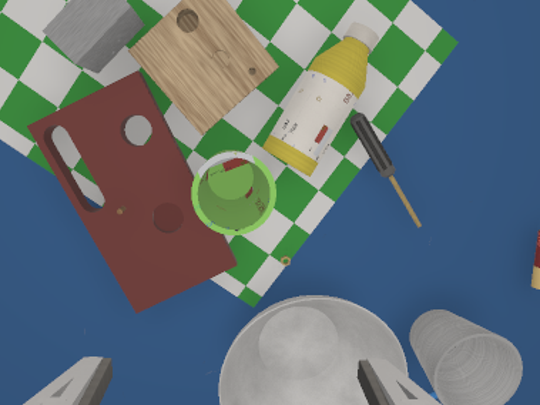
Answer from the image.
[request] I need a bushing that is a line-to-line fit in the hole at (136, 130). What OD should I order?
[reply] 3.0 centimeters
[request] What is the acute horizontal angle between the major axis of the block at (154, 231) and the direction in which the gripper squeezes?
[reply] 63°
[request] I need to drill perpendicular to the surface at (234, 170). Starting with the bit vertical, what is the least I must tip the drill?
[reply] 0°
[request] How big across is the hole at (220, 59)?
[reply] 1.7 centimeters
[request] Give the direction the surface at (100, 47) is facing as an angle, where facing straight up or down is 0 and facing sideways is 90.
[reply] 89°
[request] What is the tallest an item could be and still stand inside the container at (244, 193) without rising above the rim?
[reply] 11.1 centimeters
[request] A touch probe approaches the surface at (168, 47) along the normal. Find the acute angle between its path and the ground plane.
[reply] 90°
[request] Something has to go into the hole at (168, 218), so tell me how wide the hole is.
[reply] 3.1 centimeters
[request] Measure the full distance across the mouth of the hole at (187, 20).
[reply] 2.0 centimeters
